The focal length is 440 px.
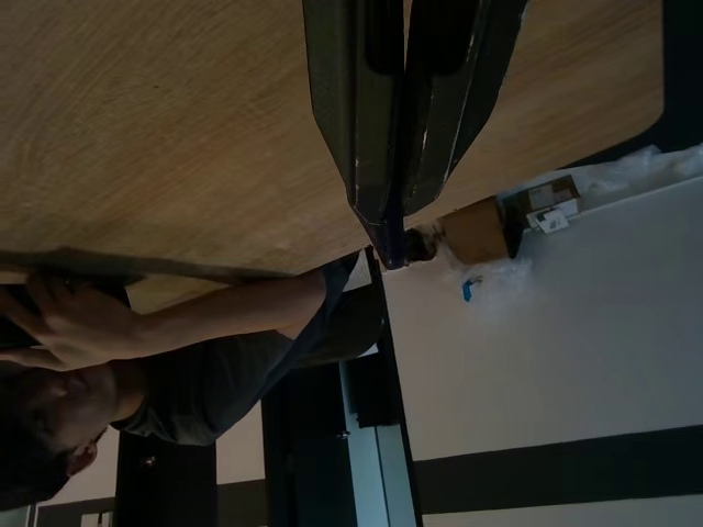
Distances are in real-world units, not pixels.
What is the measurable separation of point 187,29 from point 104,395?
0.613 metres

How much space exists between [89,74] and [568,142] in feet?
1.222

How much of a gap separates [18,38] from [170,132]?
93 mm

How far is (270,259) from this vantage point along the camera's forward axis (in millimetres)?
542

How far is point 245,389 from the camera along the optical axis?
0.711 meters

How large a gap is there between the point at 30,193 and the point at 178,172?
0.119m

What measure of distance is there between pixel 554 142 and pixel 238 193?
283mm

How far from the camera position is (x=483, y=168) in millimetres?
416

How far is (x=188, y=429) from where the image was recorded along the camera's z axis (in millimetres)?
721

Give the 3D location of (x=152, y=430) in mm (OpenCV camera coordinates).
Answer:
(-342, 280, 755)

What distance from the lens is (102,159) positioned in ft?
1.052

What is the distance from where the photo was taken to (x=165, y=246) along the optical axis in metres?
0.465

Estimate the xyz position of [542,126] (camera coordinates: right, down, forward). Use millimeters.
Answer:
(159, -118, 369)

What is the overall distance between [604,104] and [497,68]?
1.168ft

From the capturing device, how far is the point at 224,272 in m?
0.559

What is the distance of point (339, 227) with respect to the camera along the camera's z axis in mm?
485

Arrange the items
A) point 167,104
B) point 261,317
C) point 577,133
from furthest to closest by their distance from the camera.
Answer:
point 261,317 → point 577,133 → point 167,104

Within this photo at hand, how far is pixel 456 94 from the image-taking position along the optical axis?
67 millimetres

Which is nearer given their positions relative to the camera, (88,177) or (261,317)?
(88,177)

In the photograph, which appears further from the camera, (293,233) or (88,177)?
(293,233)

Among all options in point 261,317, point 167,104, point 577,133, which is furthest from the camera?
point 261,317

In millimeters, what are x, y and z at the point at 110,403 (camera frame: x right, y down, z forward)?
(-375, 211, 683)
